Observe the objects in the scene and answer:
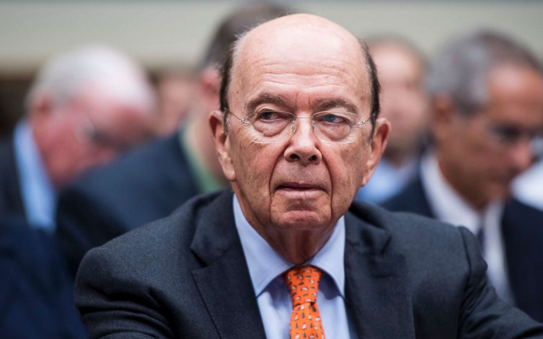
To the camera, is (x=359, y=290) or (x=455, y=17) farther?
(x=455, y=17)

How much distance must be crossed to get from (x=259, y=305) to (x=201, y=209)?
36 cm

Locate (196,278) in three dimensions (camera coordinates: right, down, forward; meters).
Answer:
(-0.19, 0.27, 2.03)

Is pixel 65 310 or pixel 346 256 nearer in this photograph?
pixel 346 256

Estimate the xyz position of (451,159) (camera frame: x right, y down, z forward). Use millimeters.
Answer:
(851, -45, 3867)

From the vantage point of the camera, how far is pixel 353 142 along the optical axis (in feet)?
6.68

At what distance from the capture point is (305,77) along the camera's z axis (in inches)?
76.5

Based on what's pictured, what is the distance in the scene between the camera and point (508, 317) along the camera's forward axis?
2139mm

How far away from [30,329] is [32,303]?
121mm

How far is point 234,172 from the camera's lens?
211cm

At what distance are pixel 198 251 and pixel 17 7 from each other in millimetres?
6293

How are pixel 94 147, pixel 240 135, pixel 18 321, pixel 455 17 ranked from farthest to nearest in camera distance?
pixel 455 17
pixel 94 147
pixel 18 321
pixel 240 135

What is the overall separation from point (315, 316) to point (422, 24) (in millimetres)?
6532

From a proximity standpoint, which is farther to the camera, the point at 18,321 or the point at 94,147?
the point at 94,147

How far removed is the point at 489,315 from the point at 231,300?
69 centimetres

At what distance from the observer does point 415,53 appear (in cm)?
560

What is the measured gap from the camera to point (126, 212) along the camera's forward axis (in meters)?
3.46

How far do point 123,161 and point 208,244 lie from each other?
5.54 feet

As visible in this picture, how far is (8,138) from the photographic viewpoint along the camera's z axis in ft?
14.6

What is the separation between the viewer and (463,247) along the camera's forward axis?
2.28 m

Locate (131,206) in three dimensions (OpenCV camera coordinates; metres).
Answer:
(-0.60, 0.16, 3.50)

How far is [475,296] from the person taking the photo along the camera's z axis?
222cm

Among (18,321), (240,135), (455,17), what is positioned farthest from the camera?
(455,17)
